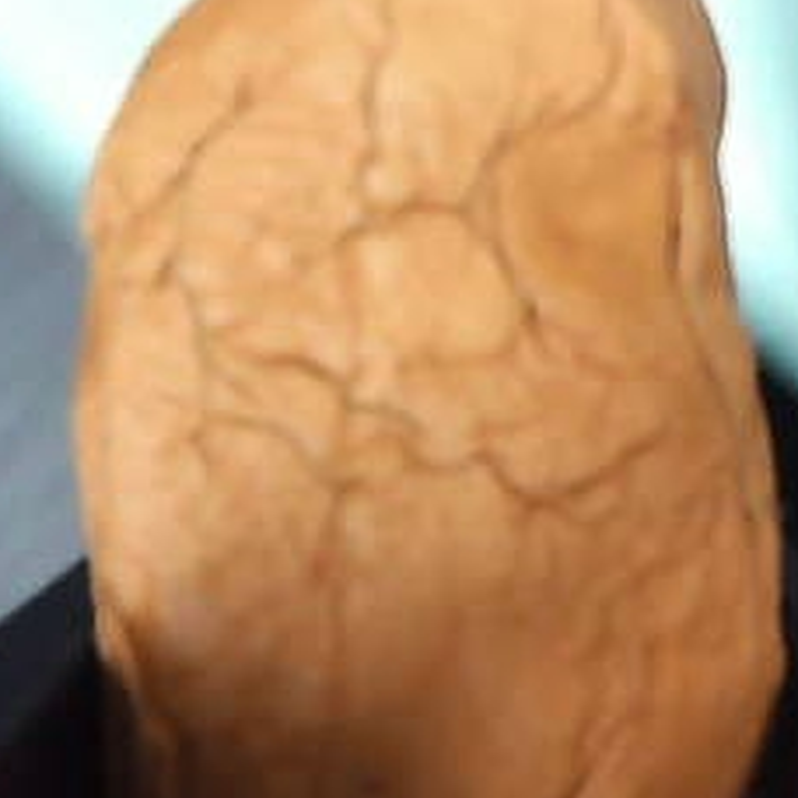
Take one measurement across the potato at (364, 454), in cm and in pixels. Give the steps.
Real size ≈ 4.6 cm
Edge pixels: (78, 481), (764, 417)
Apparent size = √((764 − 78)² + (481 − 417)²) = 689 px
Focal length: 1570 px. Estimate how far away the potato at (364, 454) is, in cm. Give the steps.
Distance = focal length × real size ÷ apparent size = 1570 × 4.6 ÷ 689 = 10.5 cm
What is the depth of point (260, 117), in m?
0.104
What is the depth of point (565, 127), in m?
0.105
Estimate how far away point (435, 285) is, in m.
0.099
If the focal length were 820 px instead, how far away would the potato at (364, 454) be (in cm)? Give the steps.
Distance = focal length × real size ÷ apparent size = 820 × 4.6 ÷ 689 = 5.5 cm
